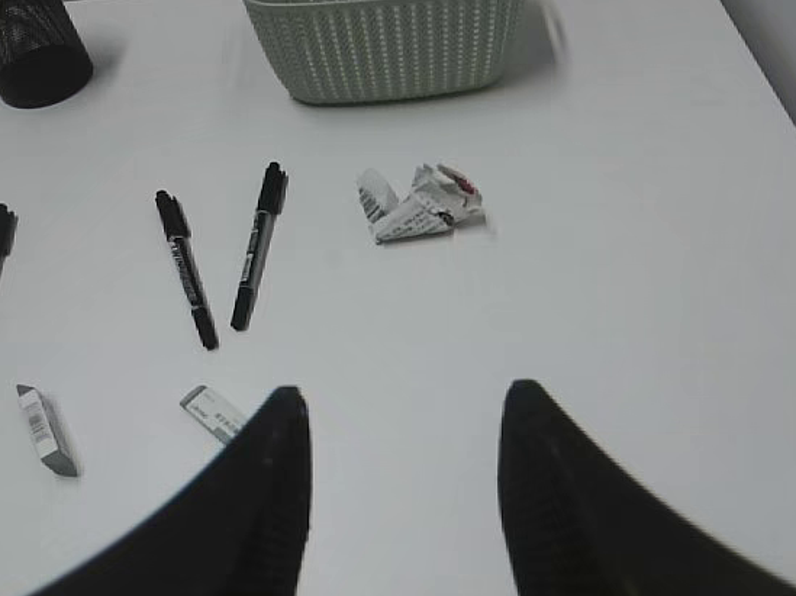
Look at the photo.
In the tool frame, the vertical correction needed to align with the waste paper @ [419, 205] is 59 mm down.
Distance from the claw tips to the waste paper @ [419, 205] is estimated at 327 mm.
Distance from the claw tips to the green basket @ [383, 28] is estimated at 404 mm.
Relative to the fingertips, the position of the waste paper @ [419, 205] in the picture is higher.
